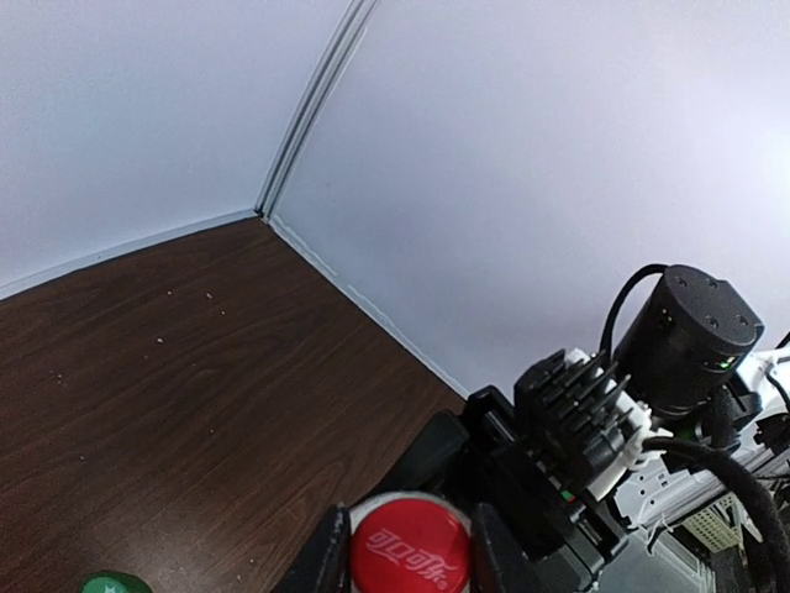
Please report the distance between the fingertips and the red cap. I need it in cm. 1.4
